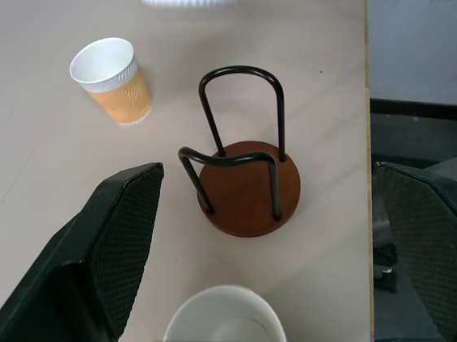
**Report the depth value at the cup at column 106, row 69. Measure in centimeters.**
36.7 cm

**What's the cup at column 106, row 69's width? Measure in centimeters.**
6.3 cm

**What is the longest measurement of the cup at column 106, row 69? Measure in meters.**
0.100 m

